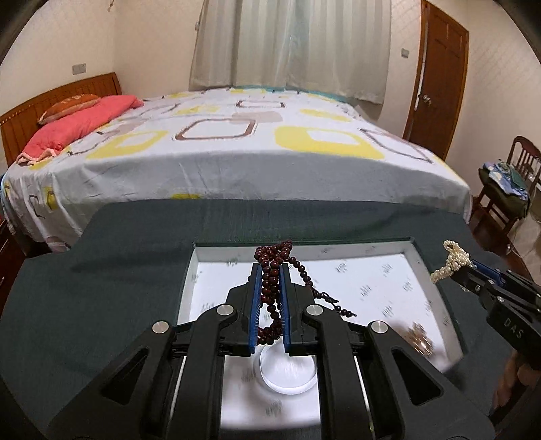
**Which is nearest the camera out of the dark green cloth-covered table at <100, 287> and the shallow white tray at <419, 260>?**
the dark green cloth-covered table

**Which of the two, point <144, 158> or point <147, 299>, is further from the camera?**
point <144, 158>

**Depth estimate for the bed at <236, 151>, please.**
40.1 cm

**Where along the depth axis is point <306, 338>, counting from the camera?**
6.3 cm

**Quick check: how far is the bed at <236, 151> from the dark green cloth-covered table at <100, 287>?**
34.6 cm

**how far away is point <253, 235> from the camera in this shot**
33.3 cm

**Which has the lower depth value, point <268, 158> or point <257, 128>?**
point <268, 158>

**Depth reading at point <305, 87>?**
143.6 cm

